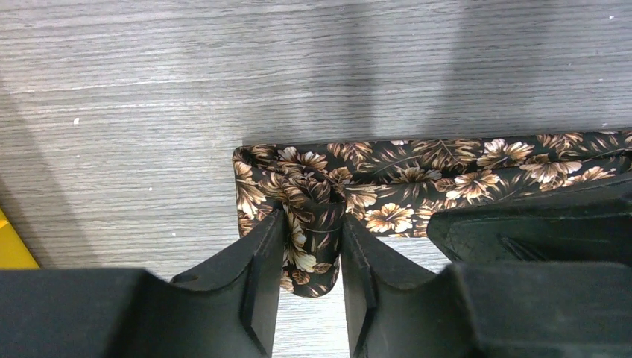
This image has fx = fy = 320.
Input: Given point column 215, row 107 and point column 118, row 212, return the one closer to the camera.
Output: Point column 215, row 107
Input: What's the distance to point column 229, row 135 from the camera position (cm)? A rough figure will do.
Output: 15 cm
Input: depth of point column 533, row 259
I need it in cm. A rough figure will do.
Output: 10 cm
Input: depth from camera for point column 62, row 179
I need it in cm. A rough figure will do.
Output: 16 cm
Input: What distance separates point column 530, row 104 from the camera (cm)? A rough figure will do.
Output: 15 cm
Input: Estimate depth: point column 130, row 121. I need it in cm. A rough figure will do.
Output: 15 cm
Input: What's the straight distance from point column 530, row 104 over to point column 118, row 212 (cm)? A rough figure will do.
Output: 22 cm
